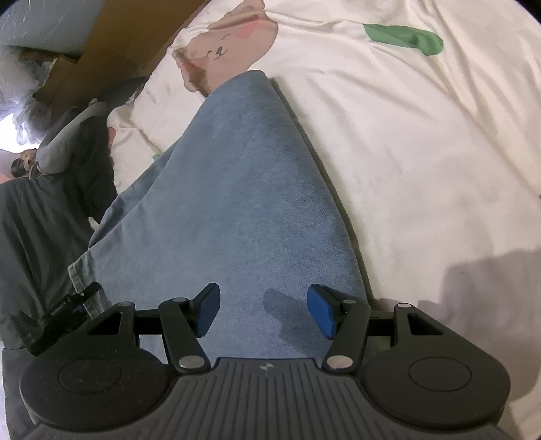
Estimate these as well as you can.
How much distance separates the camera from point (x=423, y=249)? Answer in cm. -> 13
whats closer to the camera point (x=262, y=137) or point (x=138, y=161) -> point (x=262, y=137)
Tell me the distance between the camera and point (x=84, y=128). Answer in cm. -> 43
is the camera less than 30 centimetres away from point (x=405, y=195) -> Yes
Please report the distance between the lens and point (x=141, y=67). Answer in cm. -> 53
In this image, is point (x=93, y=108) over 26 centimetres away from the camera? -> Yes
